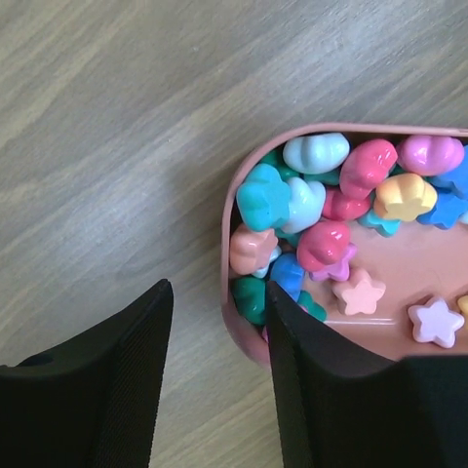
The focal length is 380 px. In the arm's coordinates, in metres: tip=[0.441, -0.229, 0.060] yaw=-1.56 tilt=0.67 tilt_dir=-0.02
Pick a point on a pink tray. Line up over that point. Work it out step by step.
Pink tray: pixel (449, 262)
Going straight down, the gripper lands at: (216, 286)
Error right in the image ≈ 0.117 m
Error up in the image ≈ -0.002 m
Image right, in the arm's axes = (cos(yaw), sin(yaw)) = (cos(-1.56), sin(-1.56)) = (0.011, -1.000)
Image up, in the arm's axes = (-sin(yaw), cos(yaw)) = (1.000, 0.011)
Move = error right × image right + error up × image up = 0.117 × (0.011, -1.000) + (-0.002) × (1.000, 0.011) = (-0.001, -0.117) m
Target = tip + move = (0.441, -0.229) + (-0.001, -0.117) = (0.440, -0.346) m
Distance to move = √((-0.001)² + (-0.117)²) = 0.117 m
Lined up to begin with (within 0.02 m)? 0.117 ≥ 0.02, so no
